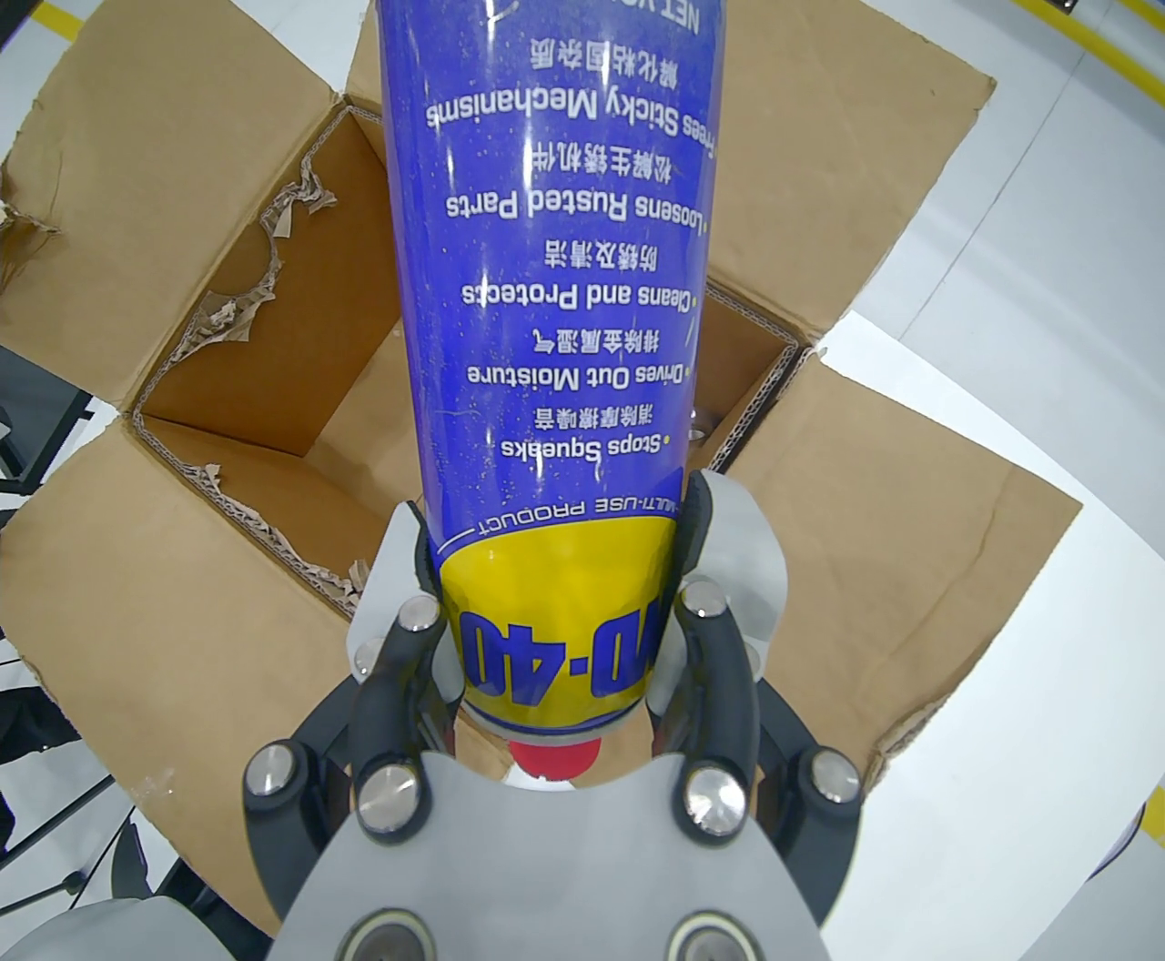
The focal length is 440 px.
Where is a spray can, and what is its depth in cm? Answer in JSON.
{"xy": [546, 271], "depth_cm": 6.9}
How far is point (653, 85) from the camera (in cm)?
6.4
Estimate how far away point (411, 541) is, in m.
0.103
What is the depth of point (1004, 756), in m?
0.314
